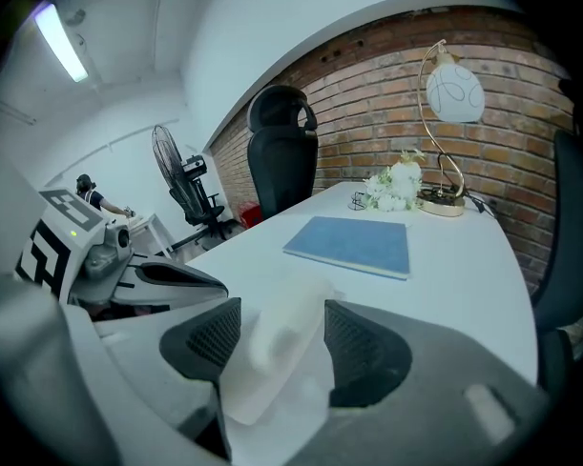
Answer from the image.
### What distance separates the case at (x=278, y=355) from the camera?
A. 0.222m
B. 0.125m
B

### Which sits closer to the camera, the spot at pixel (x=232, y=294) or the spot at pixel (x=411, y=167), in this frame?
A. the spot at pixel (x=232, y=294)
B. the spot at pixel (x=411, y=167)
A

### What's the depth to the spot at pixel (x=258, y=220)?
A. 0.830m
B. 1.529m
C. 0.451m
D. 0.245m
B

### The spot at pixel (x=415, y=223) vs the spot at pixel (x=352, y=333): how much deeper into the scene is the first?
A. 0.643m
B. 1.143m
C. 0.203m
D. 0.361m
C

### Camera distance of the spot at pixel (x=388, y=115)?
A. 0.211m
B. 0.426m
B

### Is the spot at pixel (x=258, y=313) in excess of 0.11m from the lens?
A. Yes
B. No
A

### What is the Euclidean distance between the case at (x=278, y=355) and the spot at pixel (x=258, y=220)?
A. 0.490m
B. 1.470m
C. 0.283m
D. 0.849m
B

